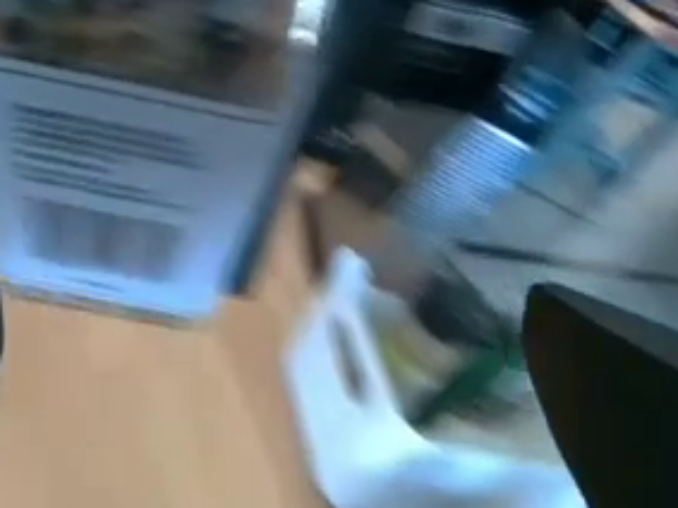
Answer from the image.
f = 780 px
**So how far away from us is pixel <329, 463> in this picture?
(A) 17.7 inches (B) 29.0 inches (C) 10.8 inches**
(A)

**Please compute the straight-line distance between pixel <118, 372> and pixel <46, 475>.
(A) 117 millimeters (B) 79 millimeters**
(B)

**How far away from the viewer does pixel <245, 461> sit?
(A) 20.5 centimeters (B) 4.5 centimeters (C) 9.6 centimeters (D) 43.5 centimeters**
(D)

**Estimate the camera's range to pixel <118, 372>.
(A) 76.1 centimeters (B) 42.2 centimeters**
(B)

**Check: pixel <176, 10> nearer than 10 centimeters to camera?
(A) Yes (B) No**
(A)

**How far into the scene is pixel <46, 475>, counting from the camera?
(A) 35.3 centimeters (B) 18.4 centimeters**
(A)

